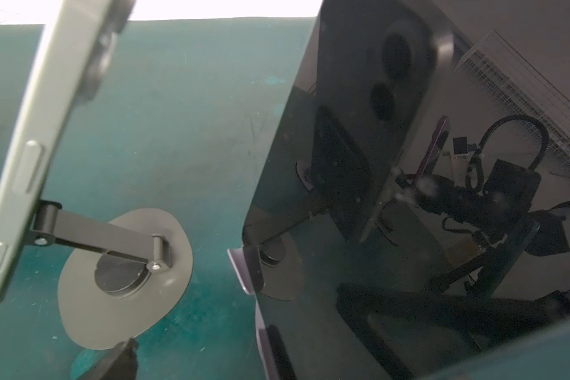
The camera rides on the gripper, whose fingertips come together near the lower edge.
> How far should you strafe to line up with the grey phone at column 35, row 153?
From here, 58 millimeters left.
